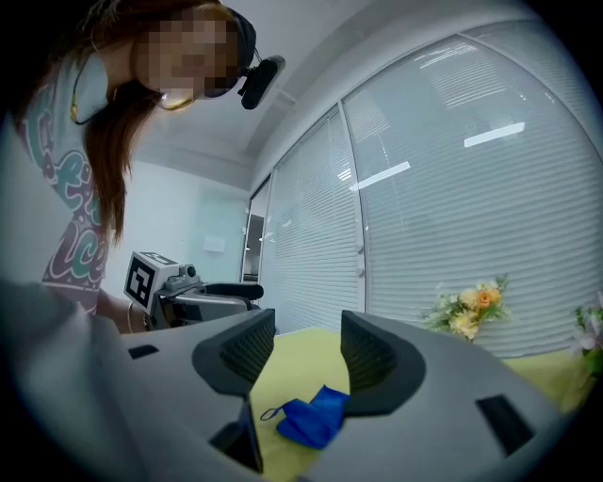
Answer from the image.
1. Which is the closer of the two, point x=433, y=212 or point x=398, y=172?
Point x=433, y=212.
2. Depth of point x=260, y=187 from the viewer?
Approximately 2080 millimetres.
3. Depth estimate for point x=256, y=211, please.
Approximately 2418 millimetres.
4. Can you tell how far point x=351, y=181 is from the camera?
Approximately 677 millimetres.
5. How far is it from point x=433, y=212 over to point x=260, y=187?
Approximately 2158 millimetres.
